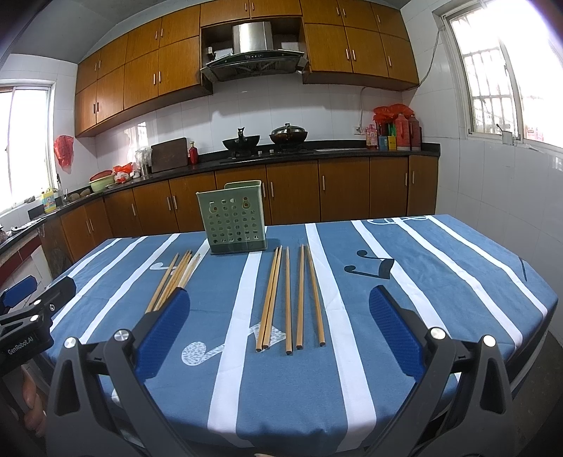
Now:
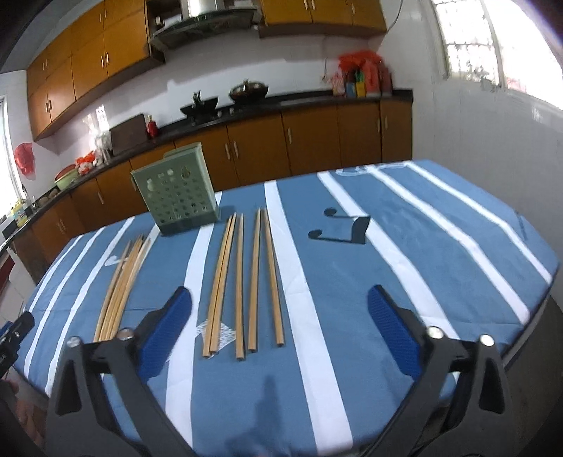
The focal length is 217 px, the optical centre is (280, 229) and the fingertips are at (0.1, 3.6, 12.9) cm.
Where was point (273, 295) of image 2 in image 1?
[316, 309]
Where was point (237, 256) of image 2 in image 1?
[285, 278]
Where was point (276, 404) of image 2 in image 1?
[316, 389]
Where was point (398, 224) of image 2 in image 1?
[416, 267]
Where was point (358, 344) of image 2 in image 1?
[382, 350]
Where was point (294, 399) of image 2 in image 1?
[331, 386]
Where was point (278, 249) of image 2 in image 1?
[320, 276]
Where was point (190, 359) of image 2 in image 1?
[242, 351]
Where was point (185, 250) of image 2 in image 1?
[236, 269]
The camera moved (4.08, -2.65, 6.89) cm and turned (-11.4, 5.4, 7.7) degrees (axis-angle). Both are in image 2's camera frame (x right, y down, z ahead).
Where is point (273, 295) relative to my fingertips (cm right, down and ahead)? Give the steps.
Match in image 1: (316, 309)
Lens distortion: too large to triangulate
Depth ~ 23.6 cm
Right of the camera ~ -0.9 cm
Down from the camera ~ 7.4 cm
Offset = (right, down, depth) - fingertips = (-0.9, 7.4, 23.6) - (0.1, 3.6, 12.9) = (-1.0, 3.8, 10.7) cm
Between the fingers? no
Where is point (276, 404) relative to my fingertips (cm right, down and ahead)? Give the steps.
Match in image 1: (316, 389)
Lens distortion: too large to triangulate
Depth ~ 13.7 cm
Right of the camera ~ -0.4 cm
Down from the camera ~ 14.6 cm
Offset = (right, down, depth) - fingertips = (-0.4, 14.6, 13.7) - (0.1, 3.6, 12.9) = (-0.5, 11.0, 0.8) cm
Between the fingers? no
